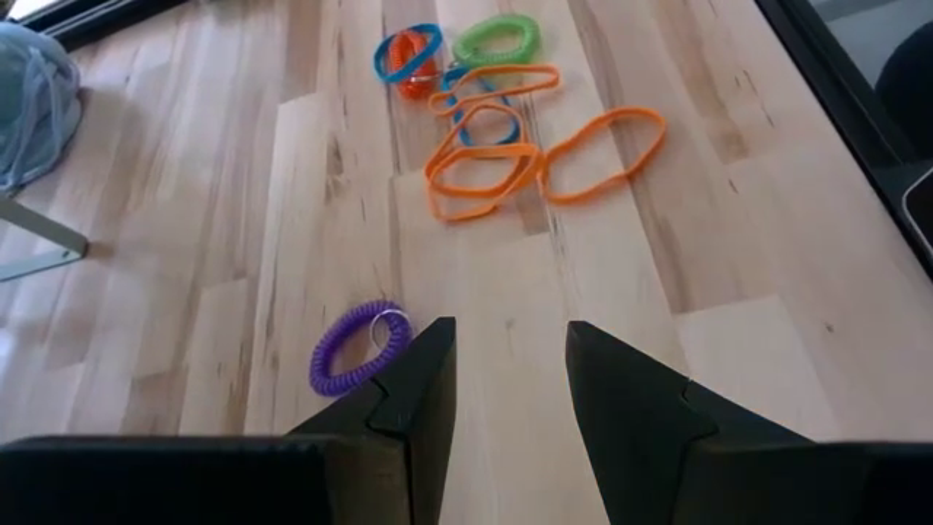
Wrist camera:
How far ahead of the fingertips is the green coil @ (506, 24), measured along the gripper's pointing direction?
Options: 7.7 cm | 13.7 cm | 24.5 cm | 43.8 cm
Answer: 24.5 cm
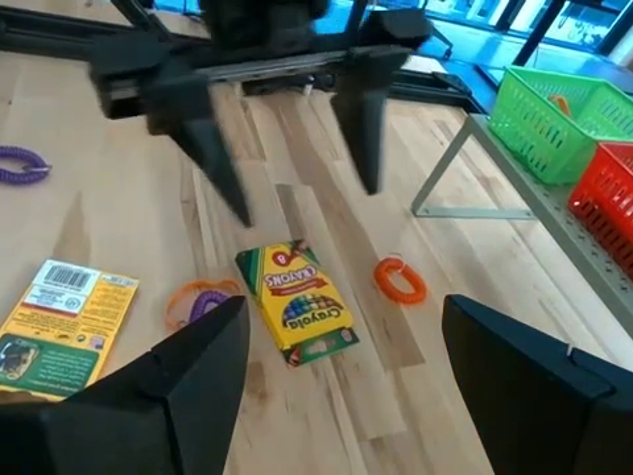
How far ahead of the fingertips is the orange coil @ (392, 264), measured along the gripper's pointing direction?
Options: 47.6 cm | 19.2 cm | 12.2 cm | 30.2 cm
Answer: 30.2 cm
